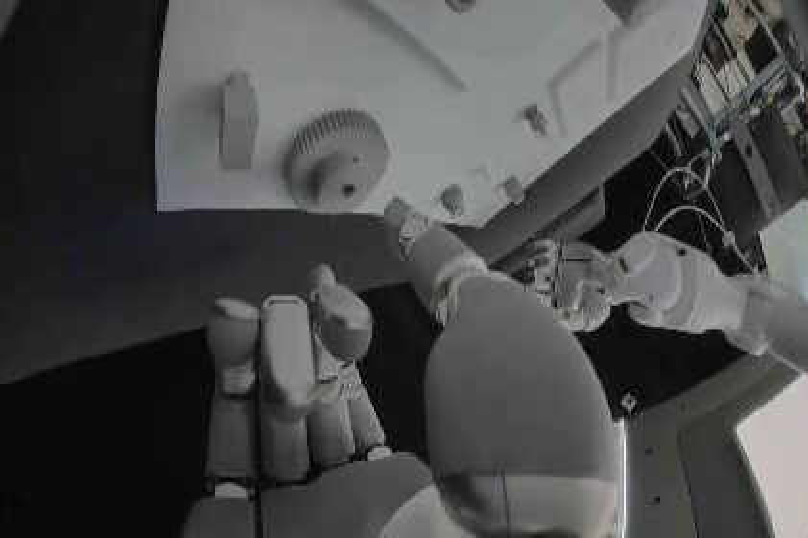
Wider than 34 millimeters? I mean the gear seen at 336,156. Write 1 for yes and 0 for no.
1
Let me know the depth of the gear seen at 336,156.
Around 124 millimeters
